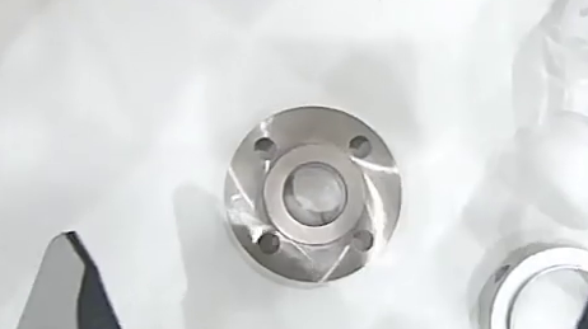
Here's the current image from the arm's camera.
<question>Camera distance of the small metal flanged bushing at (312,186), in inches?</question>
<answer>About 7.7 inches from the camera.</answer>
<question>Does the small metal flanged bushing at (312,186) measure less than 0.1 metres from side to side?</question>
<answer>yes</answer>
